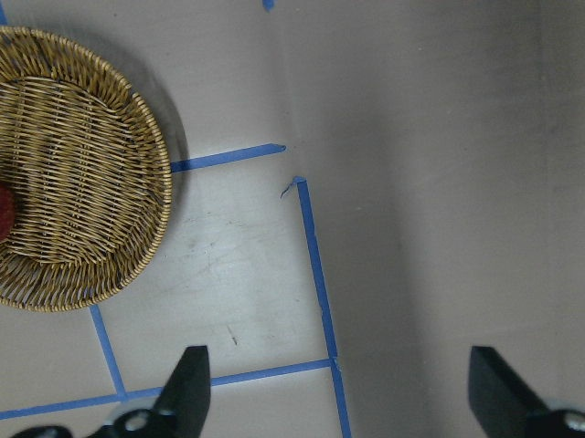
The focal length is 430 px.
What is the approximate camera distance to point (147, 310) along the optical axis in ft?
1.46

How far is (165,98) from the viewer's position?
1.265ft

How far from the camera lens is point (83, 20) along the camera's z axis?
1.203 feet

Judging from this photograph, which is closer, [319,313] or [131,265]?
[131,265]

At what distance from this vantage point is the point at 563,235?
43.4 cm

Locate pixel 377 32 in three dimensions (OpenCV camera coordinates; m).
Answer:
(0.068, -0.163, 0.372)

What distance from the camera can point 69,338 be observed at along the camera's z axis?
1.485 ft

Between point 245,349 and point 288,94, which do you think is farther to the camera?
point 245,349

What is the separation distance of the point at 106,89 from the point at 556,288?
0.48m

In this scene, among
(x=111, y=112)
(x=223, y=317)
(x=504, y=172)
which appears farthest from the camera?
(x=223, y=317)

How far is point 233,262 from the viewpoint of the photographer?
0.43 metres

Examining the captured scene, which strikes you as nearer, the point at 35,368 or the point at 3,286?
the point at 3,286

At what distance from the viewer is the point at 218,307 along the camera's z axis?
17.48 inches

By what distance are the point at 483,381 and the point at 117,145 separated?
365mm

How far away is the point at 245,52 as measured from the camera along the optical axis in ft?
1.23

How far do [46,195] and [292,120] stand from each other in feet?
0.80

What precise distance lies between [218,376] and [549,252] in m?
0.37

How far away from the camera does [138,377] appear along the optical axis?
465 mm

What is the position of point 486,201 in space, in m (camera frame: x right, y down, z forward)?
(0.183, -0.018, 0.420)

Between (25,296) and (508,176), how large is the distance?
48.0 cm

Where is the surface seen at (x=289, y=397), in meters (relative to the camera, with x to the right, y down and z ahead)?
(-0.012, 0.198, 0.474)

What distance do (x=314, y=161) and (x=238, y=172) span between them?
74 mm

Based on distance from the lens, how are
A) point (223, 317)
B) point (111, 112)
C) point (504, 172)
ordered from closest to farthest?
point (111, 112) → point (504, 172) → point (223, 317)
